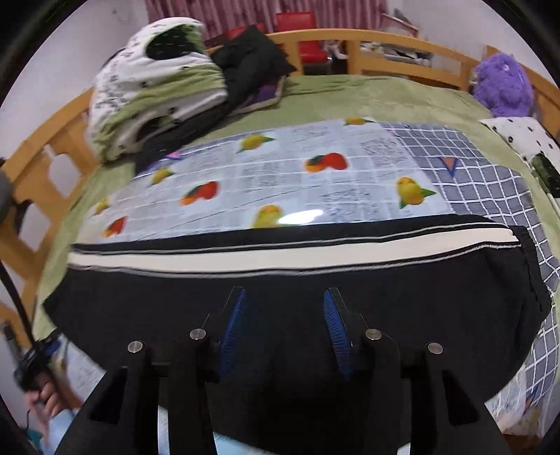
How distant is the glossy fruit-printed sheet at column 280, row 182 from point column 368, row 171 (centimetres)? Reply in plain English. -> It comes to 16.1 centimetres.
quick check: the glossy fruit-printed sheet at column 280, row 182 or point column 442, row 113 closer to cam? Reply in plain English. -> Looks like the glossy fruit-printed sheet at column 280, row 182.
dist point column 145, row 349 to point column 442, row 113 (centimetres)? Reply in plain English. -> The distance is about 89.2 centimetres.
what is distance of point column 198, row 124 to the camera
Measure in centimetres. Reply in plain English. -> 54.0 centimetres or so.
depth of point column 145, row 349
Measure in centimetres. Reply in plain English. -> Estimated at 6.3 centimetres.
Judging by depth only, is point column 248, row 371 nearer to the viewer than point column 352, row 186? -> yes
